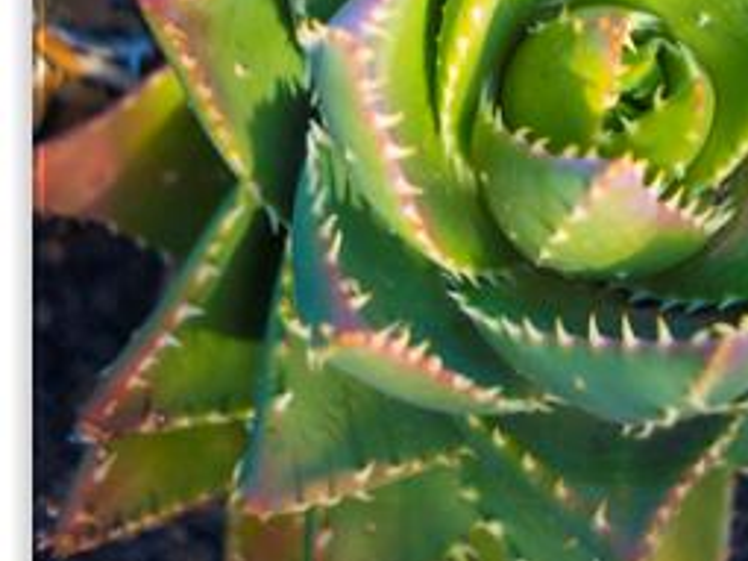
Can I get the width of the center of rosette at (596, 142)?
I'd put it at 71 mm.
